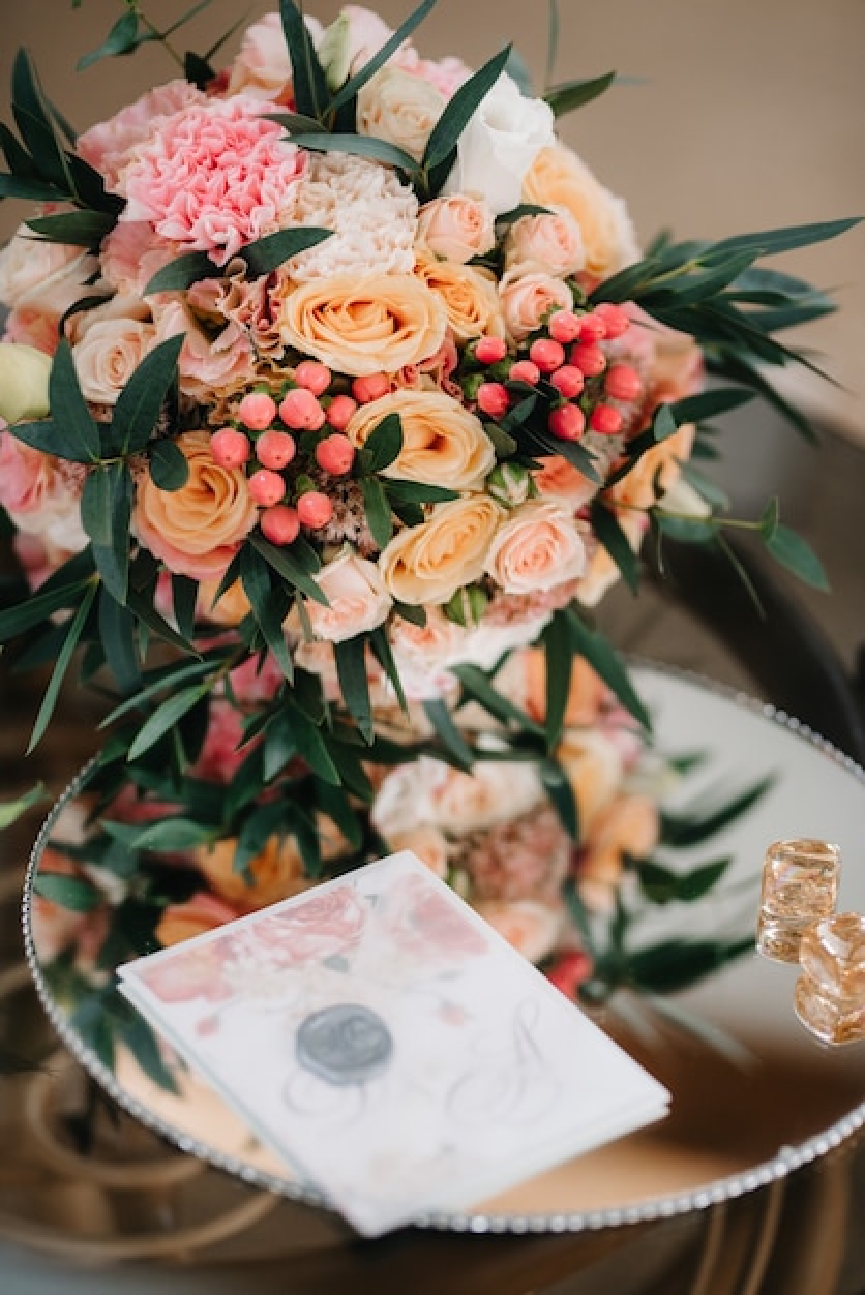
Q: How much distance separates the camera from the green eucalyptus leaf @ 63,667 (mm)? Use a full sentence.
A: The camera is separated from the green eucalyptus leaf @ 63,667 by 925 millimetres.
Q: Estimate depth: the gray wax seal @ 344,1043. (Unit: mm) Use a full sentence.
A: Looking through the camera, the gray wax seal @ 344,1043 is about 864 millimetres away.
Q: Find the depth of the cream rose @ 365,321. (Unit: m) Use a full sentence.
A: The range from the camera to the cream rose @ 365,321 is 0.891 metres.
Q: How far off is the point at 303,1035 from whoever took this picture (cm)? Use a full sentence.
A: The point at 303,1035 lies at roughly 86.4 centimetres from the camera.
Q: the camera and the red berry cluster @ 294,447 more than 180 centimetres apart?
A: no
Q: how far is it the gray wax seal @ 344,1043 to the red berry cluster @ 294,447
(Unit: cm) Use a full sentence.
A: The direct distance between the gray wax seal @ 344,1043 and the red berry cluster @ 294,447 works out to 20.4 centimetres.
